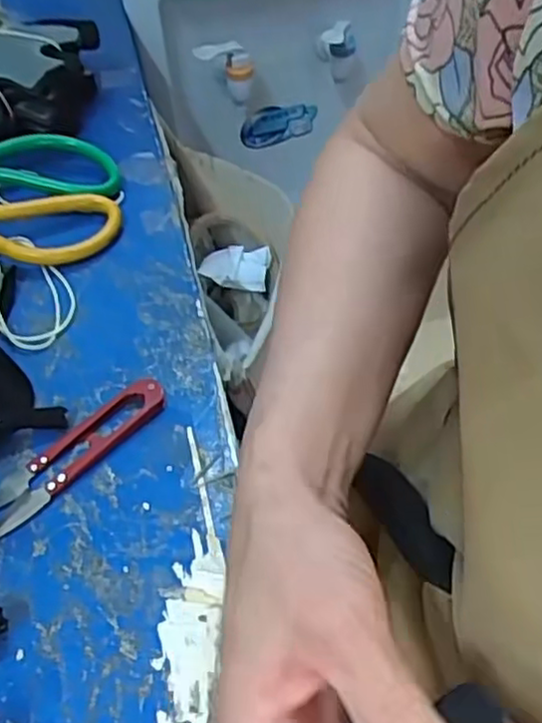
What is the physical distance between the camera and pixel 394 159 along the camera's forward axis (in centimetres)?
34.4

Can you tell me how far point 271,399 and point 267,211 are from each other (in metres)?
0.322

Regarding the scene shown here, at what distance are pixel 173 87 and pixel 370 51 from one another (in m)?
0.211

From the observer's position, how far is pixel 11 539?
32.7 centimetres

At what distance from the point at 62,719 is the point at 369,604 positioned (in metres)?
0.155

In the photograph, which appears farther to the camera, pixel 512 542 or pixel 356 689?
pixel 512 542

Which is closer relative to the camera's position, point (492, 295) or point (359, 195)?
point (492, 295)

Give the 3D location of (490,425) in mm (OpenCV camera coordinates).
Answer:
(72, 21, 227)

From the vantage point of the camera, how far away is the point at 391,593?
35.3 centimetres

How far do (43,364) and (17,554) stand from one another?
11.2cm

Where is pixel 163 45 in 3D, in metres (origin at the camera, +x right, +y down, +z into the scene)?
(-0.096, -0.280, 0.654)

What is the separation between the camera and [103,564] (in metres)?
0.318

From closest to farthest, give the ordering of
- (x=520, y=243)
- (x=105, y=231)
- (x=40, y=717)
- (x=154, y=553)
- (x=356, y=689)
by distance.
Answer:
(x=356, y=689) < (x=520, y=243) < (x=40, y=717) < (x=154, y=553) < (x=105, y=231)

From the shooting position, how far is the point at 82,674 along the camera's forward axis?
0.947 ft

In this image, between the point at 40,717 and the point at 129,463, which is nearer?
the point at 40,717

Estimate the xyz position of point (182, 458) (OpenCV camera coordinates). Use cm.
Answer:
(-4.5, 4.9, 35.1)

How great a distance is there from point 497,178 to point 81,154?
32.9 cm

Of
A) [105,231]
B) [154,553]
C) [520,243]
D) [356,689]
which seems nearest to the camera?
[356,689]

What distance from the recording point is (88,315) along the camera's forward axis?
411mm

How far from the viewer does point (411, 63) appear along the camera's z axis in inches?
11.98

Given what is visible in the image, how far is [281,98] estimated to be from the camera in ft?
2.432

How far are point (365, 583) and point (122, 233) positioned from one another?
30.6 centimetres

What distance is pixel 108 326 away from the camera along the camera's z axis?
0.405 m
